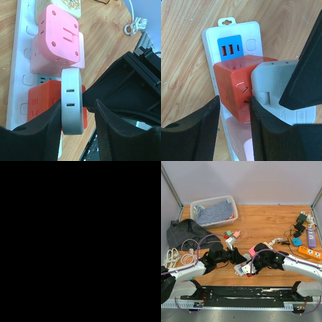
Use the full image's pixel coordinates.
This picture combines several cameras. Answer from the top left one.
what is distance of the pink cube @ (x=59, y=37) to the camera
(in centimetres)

Roughly 16.6 centimeters from the viewpoint.

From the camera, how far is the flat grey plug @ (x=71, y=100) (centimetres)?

Approximately 12.7 centimeters.

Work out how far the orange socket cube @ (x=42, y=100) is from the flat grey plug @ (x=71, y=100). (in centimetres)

~5.6 centimeters

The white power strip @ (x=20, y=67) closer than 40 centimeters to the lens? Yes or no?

Yes.

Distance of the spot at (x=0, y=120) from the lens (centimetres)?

It's about 20.3 centimeters away.

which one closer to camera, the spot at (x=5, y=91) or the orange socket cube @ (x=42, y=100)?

The orange socket cube @ (x=42, y=100), it seems.

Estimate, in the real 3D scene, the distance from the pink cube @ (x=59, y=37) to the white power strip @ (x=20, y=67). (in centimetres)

That's roughly 8.0 centimeters.

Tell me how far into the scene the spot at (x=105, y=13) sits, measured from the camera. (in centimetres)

46.6 centimeters.

